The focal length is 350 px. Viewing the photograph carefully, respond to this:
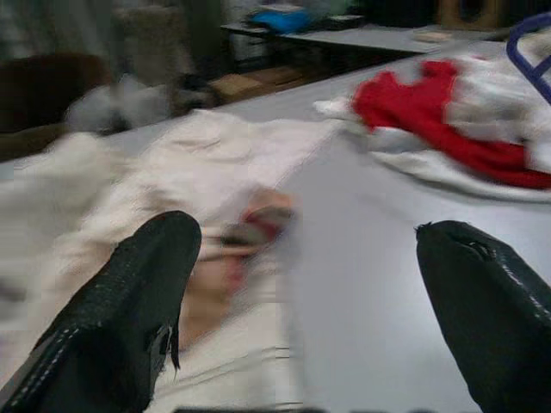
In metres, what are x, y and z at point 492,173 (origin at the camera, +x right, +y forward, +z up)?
(0.234, 0.386, 0.038)

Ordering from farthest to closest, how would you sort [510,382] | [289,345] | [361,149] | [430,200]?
[361,149]
[430,200]
[289,345]
[510,382]

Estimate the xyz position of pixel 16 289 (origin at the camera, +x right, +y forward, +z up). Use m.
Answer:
(-0.175, 0.230, -0.055)

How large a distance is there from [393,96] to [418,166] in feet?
0.437

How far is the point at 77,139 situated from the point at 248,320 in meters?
0.384

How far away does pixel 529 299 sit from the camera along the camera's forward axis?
0.062 meters

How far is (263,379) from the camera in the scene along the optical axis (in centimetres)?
20.6

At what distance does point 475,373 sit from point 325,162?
419mm

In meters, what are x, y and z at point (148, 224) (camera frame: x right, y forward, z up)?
(-0.033, 0.087, -0.004)

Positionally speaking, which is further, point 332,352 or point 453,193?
point 453,193

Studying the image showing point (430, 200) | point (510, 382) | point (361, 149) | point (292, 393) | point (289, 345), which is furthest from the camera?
point (361, 149)

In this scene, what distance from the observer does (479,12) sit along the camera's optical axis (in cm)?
107.8

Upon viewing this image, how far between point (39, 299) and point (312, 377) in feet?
0.611

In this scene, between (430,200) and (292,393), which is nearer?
(292,393)

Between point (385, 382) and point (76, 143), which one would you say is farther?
point (76, 143)

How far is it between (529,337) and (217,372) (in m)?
0.190

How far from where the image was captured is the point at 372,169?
453 millimetres

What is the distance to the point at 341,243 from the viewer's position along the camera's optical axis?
0.338 meters

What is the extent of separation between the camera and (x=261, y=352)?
0.221m

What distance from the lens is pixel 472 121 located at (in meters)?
0.412

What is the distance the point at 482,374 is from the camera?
7.2cm

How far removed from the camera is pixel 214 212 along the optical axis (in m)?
0.312

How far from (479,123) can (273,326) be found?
34.0 centimetres
